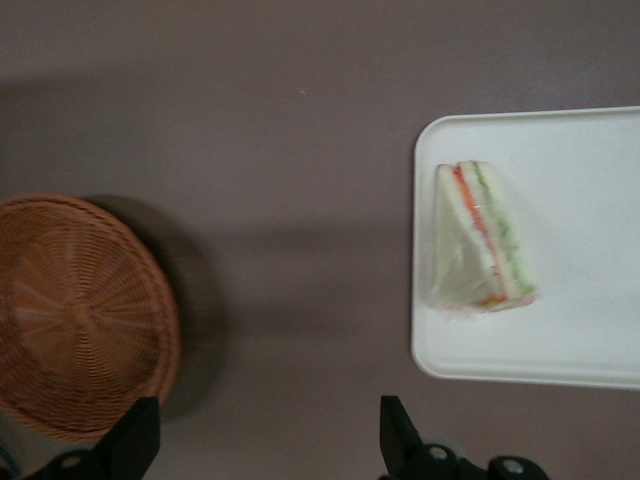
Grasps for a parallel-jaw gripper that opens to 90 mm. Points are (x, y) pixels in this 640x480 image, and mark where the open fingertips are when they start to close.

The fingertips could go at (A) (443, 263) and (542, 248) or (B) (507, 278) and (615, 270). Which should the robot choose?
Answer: A

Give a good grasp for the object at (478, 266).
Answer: [[446, 251], [538, 258]]

